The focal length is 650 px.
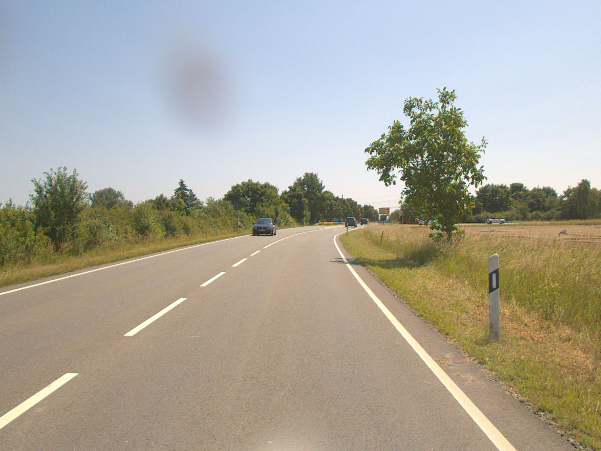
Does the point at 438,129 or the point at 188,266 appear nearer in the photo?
the point at 188,266

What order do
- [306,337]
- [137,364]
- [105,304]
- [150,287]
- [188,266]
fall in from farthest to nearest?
[188,266], [150,287], [105,304], [306,337], [137,364]

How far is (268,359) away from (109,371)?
5.40ft

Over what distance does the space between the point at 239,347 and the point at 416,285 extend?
351 inches

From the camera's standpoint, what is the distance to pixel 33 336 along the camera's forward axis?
8313mm

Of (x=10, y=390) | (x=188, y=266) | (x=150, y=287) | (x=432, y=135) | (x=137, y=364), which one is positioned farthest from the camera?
(x=432, y=135)

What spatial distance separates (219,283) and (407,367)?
890 centimetres

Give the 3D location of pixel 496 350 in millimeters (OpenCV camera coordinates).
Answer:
(2262, 1377, 7503)

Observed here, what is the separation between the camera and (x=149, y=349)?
7.52 m

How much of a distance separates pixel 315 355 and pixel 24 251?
54.5 ft

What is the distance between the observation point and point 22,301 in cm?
1159

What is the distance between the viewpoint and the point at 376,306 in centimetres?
1140

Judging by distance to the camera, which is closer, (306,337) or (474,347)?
(474,347)

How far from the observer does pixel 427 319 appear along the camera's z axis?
10.0 meters

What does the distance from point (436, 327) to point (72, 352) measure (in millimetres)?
4921

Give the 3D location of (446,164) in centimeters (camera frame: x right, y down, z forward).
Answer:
(508, -203, 2259)

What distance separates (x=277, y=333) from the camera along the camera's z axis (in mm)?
8666

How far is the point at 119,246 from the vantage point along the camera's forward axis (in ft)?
98.1

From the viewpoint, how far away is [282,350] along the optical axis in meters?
7.59

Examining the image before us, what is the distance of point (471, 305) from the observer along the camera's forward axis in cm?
1200

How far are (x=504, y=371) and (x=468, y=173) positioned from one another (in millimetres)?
17644

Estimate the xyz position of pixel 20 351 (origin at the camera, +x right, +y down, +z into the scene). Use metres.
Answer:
(-3.15, 1.35, 7.45)

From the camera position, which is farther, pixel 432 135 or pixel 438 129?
pixel 432 135
